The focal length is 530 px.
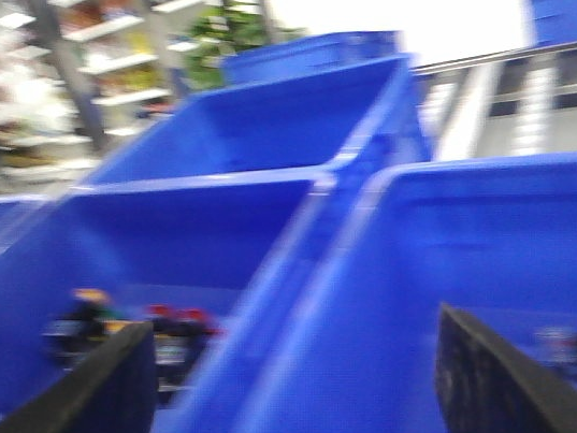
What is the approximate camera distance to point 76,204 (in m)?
0.724

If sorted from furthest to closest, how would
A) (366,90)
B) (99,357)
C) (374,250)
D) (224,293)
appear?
(366,90), (224,293), (374,250), (99,357)

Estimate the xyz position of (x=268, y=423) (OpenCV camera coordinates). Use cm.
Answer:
(-1.1, 11.3, 29.1)

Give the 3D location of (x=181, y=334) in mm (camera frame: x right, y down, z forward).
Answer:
(-115, 126, 568)

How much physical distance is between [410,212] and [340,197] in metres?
0.072

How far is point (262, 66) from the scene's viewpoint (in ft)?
5.725

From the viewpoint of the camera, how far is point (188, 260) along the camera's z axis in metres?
0.689

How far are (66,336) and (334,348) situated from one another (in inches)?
16.67

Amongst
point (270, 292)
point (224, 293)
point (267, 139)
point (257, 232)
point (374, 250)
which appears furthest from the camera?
point (267, 139)

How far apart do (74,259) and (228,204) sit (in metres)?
0.280

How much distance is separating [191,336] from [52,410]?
50.5 cm

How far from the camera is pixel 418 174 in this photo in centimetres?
45.5

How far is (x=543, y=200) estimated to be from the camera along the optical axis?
421 millimetres

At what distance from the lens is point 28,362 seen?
678mm

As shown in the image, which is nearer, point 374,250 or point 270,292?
point 270,292

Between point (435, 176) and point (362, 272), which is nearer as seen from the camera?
point (362, 272)

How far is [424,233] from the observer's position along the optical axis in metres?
0.487

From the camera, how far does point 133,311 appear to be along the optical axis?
28.42 inches

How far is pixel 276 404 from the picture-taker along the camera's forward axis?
29.9cm

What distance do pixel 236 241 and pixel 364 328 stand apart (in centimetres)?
26.1

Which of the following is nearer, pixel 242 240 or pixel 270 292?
pixel 270 292

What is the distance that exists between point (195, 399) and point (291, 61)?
1.498 metres

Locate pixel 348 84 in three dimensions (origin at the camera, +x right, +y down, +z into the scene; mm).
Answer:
(91, -199, 796)
